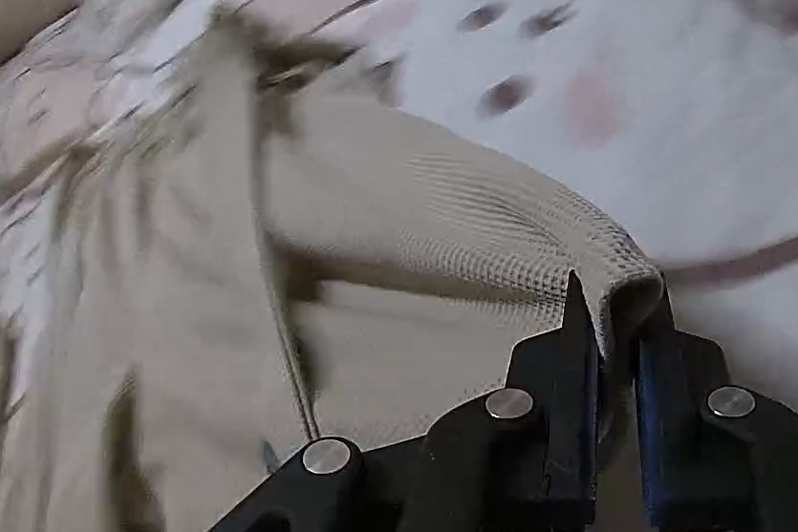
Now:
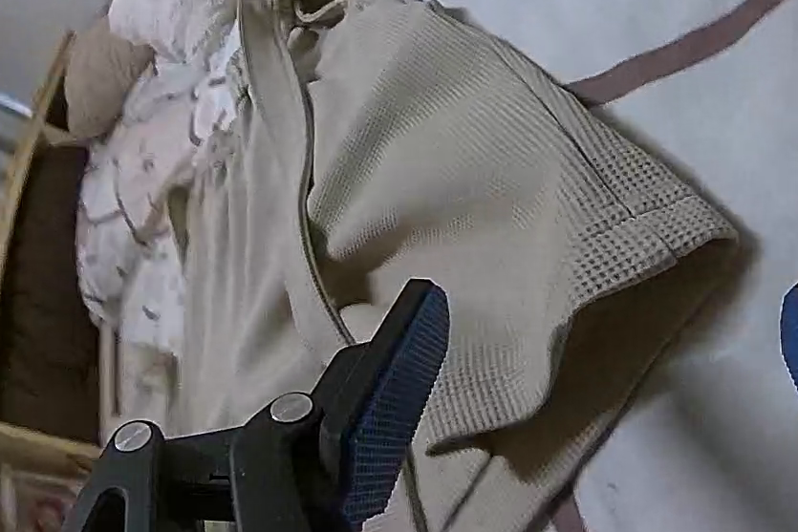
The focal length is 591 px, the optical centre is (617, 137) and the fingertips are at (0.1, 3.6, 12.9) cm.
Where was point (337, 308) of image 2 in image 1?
[290, 346]
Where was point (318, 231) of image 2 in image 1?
[283, 272]
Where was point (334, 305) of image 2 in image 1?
[289, 342]
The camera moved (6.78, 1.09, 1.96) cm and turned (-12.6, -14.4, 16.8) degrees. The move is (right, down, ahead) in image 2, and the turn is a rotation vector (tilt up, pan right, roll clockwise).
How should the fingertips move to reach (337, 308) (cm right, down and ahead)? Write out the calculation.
In image 1: (290, 346)
Lens distortion: significant, but it mostly cancels in the depth
Without the rotation = (290, 346) rotated by (12.6, 14.4, -16.8) degrees = (519, 251)
Shift in x = 519 - 337 = 182 px
Pixels from centre = 519 - 617 = -98 px
Depth = (focal length * move right - pixels from centre * move ahead) / shift = (591 * 6.78 - (-98) * 1.96) / 182 = (4006.98 - (-192.08)) / 182 = 4199.06 / 182 = 23.1 cm
Right of the camera ≈ -12.3 cm
Down from the camera ≈ 7.6 cm
Offset = (right, down, depth) - fingertips = (-12.3, 7.6, 23.1) - (0.1, 3.6, 12.9) = (-12.4, 4.0, 10.2) cm
Between the fingers? no
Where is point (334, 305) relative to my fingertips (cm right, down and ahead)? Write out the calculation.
In image 1: (289, 342)
Lens distortion: significant, but it mostly cancels in the depth
Without the rotation = (289, 342) rotated by (12.6, 14.4, -16.8) degrees = (518, 248)
Shift in x = 518 - 334 = 184 px
Pixels from centre = 518 - 617 = -99 px
Depth = (focal length * move right - pixels from centre * move ahead) / shift = (591 * 6.78 - (-99) * 1.96) / 184 = (4006.98 - (-194.04)) / 184 = 4201.02 / 184 = 22.8 cm
Right of the camera ≈ -12.3 cm
Down from the camera ≈ 7.3 cm
Offset = (right, down, depth) - fingertips = (-12.3, 7.3, 22.8) - (0.1, 3.6, 12.9) = (-12.4, 3.7, 9.9) cm
Between the fingers? no
